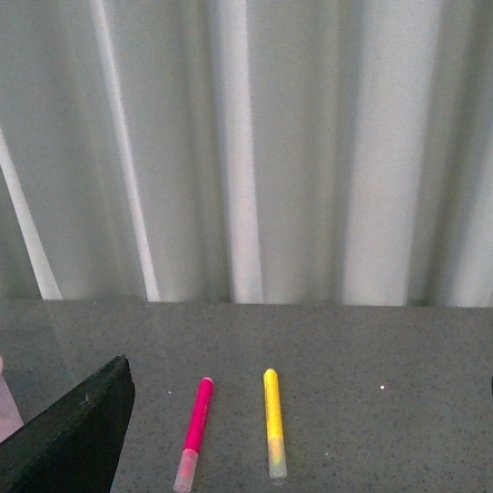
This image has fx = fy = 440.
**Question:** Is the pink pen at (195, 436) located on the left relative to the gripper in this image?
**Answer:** yes

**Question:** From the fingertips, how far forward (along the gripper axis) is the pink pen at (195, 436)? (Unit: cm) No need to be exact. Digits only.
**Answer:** 22

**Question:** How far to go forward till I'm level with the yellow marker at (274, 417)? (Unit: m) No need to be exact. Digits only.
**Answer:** 0.24

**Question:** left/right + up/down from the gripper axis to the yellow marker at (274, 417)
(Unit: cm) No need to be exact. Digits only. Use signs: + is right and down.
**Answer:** (-1, 28)

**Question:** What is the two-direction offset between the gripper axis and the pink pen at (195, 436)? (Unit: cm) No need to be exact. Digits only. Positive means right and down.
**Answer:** (-8, 28)

